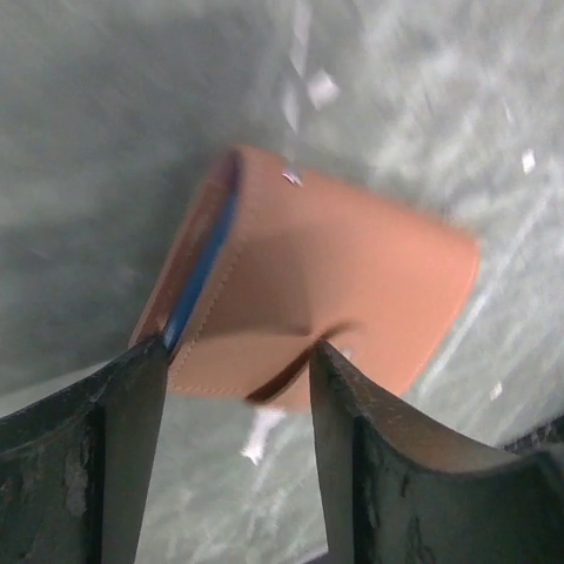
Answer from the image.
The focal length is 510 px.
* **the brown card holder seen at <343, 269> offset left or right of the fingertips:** Right by 0.03 m
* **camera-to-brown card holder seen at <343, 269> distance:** 0.15 m
